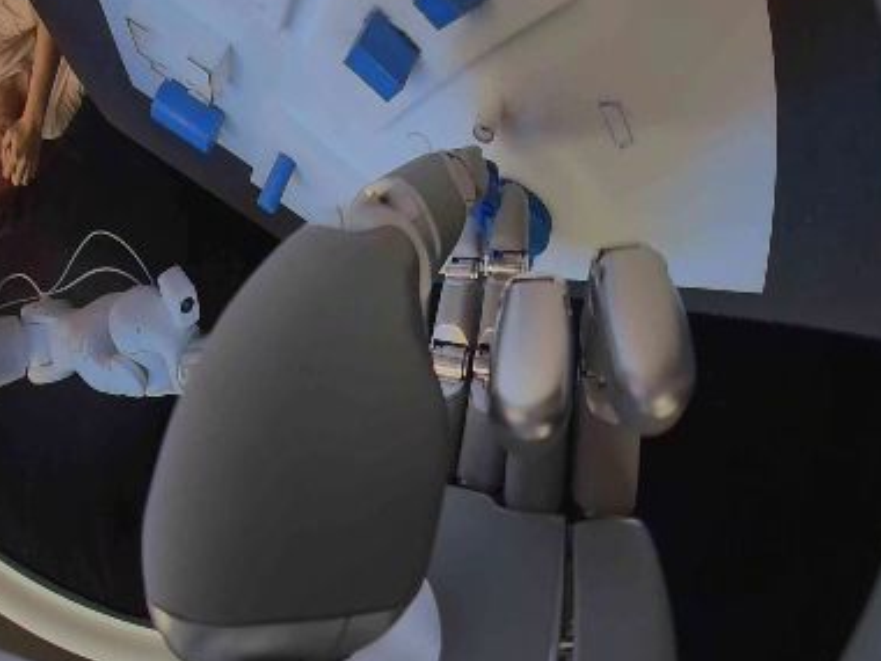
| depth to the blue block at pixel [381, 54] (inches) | 3.8 |
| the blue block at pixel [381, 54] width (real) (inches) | 0.8 |
